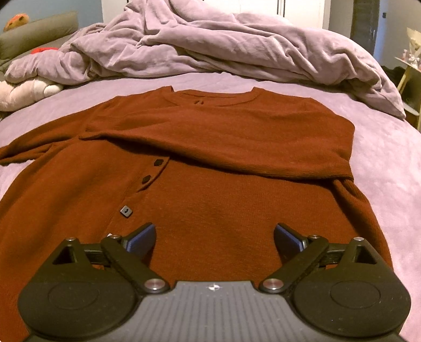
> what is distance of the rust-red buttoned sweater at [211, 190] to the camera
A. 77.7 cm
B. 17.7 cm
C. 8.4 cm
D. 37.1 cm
B
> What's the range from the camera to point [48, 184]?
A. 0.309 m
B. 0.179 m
B
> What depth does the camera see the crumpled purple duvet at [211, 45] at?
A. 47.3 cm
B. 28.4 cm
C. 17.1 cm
A
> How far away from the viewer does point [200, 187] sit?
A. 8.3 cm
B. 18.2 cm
B
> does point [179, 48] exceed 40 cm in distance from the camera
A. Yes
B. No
A
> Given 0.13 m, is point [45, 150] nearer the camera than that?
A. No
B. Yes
A
